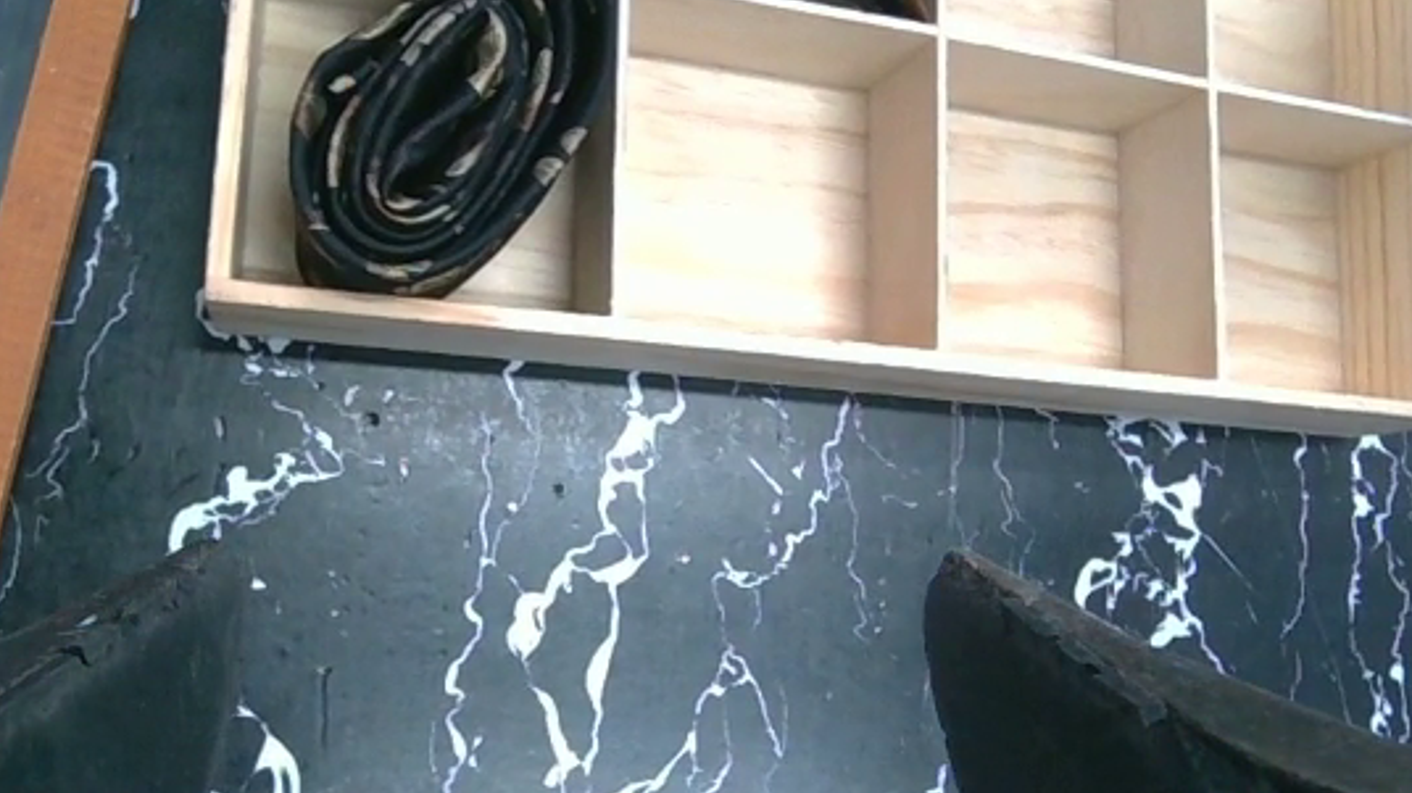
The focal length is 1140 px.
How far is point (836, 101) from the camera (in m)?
0.411
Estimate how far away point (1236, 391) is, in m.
0.388
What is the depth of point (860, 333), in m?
0.404
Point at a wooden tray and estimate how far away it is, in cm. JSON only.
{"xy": [1081, 196], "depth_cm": 43.6}
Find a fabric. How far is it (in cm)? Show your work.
Position in the image: (443, 109)
Edge pixels: (335, 48), (559, 171)
Span in the image = sqrt((559 - 335)^2 + (171 - 48)^2) = 256 px
True span: about 6.8 cm
Distance from the camera = focal length * true span / span in the image = 1140 * 6.8 / 256 = 30.3 cm
